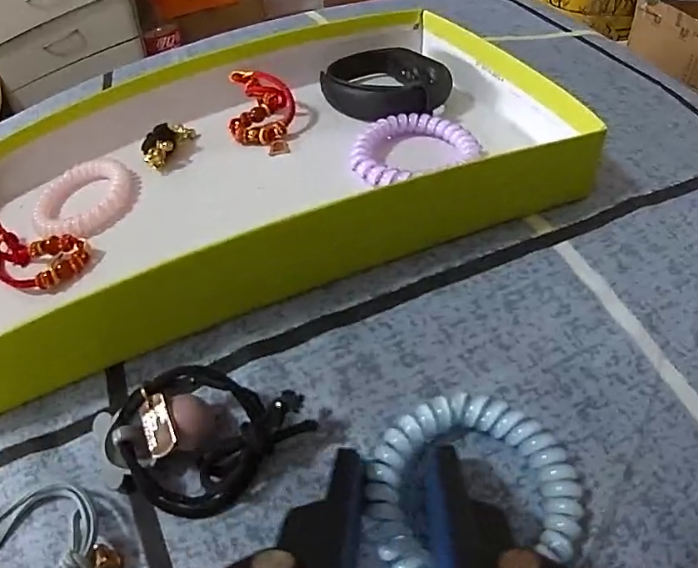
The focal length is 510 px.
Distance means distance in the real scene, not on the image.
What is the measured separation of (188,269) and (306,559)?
8.6 cm

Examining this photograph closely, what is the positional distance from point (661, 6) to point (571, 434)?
2.271 ft

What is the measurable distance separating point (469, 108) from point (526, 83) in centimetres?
3.8

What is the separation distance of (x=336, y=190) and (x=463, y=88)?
0.107m

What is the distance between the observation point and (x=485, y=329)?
0.490ft

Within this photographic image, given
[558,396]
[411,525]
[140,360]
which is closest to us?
[411,525]

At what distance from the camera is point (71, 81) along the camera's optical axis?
1116 mm

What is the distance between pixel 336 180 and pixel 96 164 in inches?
4.83

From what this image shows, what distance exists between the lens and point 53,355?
137 mm

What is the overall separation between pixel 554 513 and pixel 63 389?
152 mm

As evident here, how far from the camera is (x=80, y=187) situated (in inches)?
8.81

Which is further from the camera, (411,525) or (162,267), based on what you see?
(162,267)

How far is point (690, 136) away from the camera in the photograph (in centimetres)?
21.8

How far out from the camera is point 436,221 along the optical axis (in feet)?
0.540

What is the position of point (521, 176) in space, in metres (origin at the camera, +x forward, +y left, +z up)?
(0.164, -0.058, 0.037)

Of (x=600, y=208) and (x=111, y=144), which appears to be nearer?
(x=600, y=208)

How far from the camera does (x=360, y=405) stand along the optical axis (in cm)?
13.6

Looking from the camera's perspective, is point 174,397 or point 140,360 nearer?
point 174,397

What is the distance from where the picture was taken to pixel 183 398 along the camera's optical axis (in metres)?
0.127

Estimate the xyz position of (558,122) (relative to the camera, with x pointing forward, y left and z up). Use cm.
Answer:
(19.1, -8.5, 6.8)

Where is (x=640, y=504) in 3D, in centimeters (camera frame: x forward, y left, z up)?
(10.7, -7.4, -5.6)

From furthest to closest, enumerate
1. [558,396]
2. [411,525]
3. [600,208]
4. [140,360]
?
1. [600,208]
2. [140,360]
3. [558,396]
4. [411,525]

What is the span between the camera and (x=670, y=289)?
154 mm
